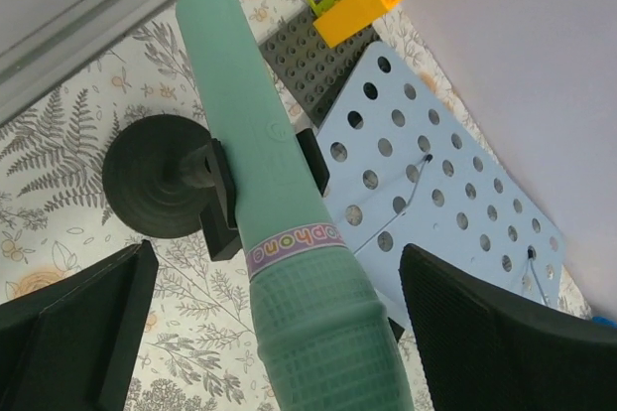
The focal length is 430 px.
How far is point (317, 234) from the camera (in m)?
0.142
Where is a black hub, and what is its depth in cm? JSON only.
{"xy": [157, 204], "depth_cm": 36.8}
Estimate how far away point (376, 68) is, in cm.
45.2
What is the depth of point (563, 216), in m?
0.556
